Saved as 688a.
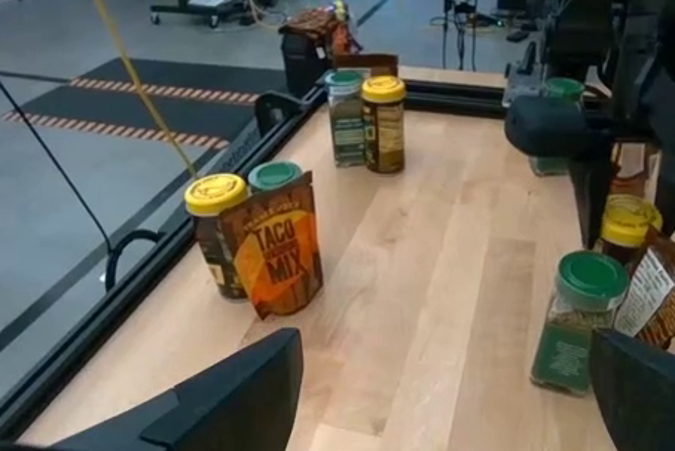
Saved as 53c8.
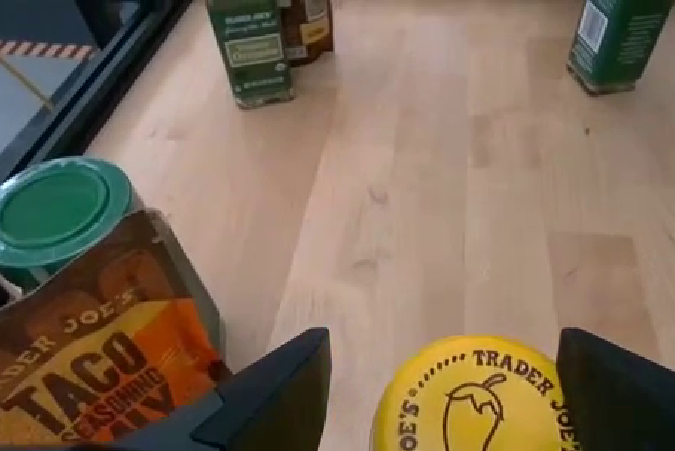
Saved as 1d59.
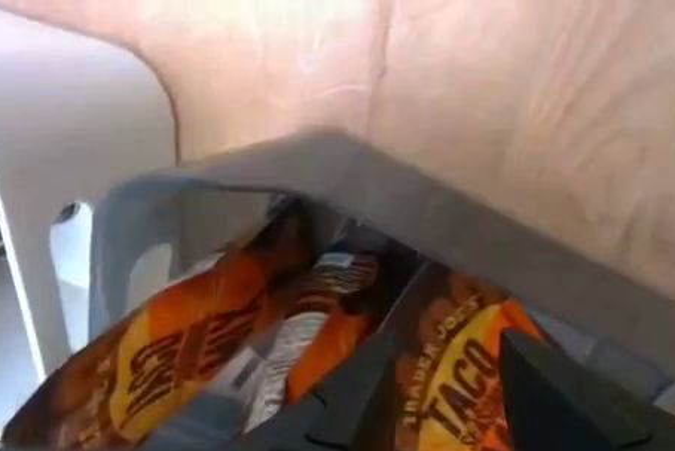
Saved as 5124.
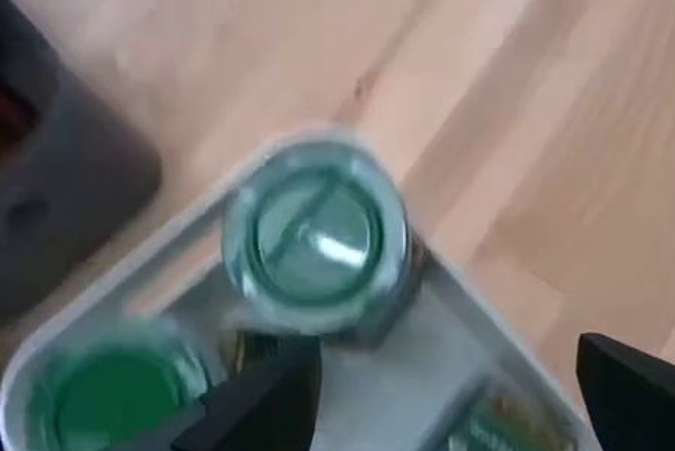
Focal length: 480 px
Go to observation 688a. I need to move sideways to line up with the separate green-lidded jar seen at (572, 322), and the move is 10.2 cm right.
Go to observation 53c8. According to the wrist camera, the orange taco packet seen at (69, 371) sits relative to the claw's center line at 1.7 cm down.
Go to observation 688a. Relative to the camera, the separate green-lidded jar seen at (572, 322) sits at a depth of 31.4 cm.
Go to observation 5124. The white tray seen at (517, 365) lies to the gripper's right.
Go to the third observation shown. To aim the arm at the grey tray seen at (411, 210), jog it 0.7 cm left and 2.5 cm up.
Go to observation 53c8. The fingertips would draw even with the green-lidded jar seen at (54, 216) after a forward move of 4.1 cm.
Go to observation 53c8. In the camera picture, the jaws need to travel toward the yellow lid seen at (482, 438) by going down.
